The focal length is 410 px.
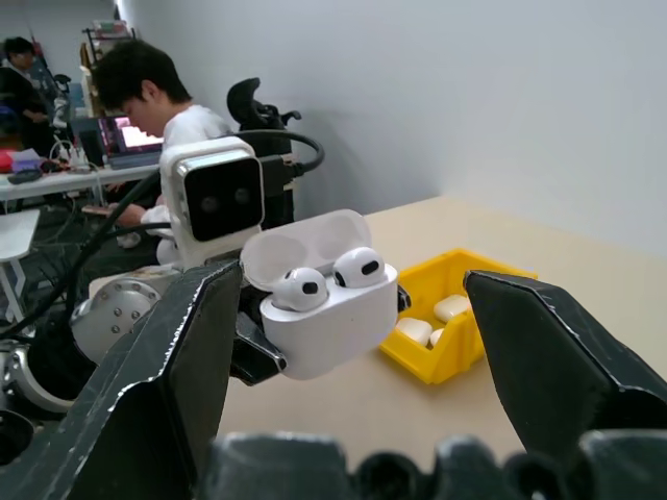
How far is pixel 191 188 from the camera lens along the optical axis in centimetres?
19.5

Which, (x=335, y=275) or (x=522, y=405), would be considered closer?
(x=522, y=405)

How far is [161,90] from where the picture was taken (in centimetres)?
122.4

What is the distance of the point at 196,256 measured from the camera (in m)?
0.21

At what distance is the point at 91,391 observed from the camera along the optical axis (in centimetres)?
5.9

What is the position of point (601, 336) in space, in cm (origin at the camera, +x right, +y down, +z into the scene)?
(4.3, 1.3, 6.5)

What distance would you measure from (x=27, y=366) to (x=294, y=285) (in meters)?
0.24

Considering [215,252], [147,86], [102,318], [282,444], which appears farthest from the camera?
[147,86]

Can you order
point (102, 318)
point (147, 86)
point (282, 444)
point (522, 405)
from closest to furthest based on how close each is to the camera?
1. point (282, 444)
2. point (522, 405)
3. point (102, 318)
4. point (147, 86)

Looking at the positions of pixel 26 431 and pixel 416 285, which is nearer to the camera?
pixel 26 431

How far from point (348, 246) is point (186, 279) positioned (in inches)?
4.51

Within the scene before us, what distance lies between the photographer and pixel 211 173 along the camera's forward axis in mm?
199

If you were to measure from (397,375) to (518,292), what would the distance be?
37.1 centimetres

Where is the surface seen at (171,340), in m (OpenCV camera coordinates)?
(-0.024, 0.013, 0.063)

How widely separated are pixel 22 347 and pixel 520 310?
1.081ft

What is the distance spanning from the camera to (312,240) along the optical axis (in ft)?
0.62

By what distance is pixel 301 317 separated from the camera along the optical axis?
6.24 inches

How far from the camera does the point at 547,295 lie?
0.244 ft

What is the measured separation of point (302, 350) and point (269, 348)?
0.01 m

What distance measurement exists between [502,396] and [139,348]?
7.2 cm

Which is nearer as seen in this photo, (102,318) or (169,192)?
(169,192)

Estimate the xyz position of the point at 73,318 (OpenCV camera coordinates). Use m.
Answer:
(-0.174, 0.045, 0.283)

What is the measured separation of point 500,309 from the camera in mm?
87
